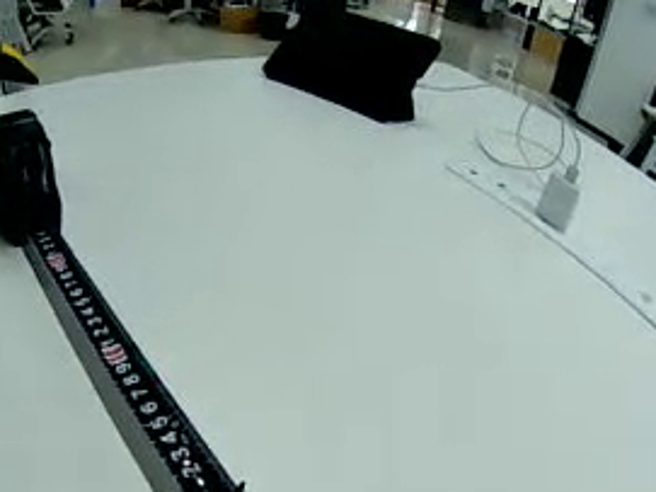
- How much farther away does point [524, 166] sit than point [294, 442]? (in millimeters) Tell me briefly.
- It's 436 mm deeper.
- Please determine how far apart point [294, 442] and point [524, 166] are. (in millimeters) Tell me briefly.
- About 564 mm, straight-line.
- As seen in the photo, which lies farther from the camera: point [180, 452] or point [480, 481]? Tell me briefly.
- Point [480, 481], it's more distant.
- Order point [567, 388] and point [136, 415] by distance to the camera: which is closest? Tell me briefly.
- Point [136, 415] is nearer.
